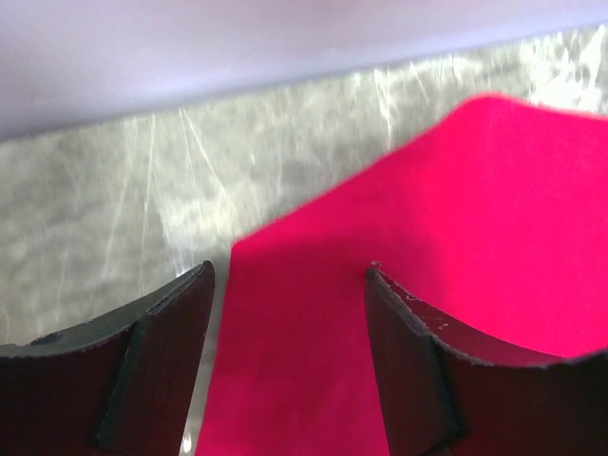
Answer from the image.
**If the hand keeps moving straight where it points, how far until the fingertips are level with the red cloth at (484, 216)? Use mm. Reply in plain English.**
The red cloth lies ahead of the gripper tips, along the gripper axis, by 27mm.

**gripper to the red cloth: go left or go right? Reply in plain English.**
Compared with the jaws, the red cloth is off to the right.

